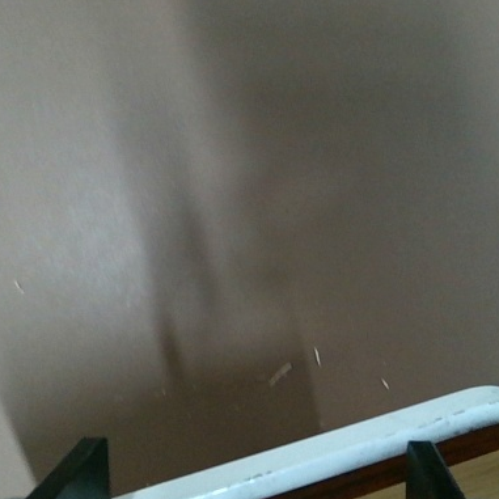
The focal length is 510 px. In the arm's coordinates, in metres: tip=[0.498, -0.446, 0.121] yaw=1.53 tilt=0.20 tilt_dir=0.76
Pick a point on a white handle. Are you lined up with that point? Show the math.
White handle: at (191, 498)
Where the gripper would land: (259, 454)
Offset right in the picture: about -0.021 m
Offset up in the picture: about 0.001 m
Picture right, in the arm's axes = (cos(yaw), sin(yaw)) = (cos(1.53), sin(1.53)) = (0.041, 0.999)
Picture up, in the arm's axes = (-sin(yaw), cos(yaw)) = (-0.999, 0.041)
Move = offset right * picture right + offset up * picture up = -0.021 * (0.041, 0.999) + 0.001 * (-0.999, 0.041) = (-0.002, -0.021) m
Goal = tip + move = (0.498, -0.446) + (-0.002, -0.021) = (0.496, -0.467) m
Length of the move = sqrt((-0.002)^2 + (-0.021)^2) = 0.021 m
Lined up (within 0.02 m)? 0.021 >= 0.02, so no
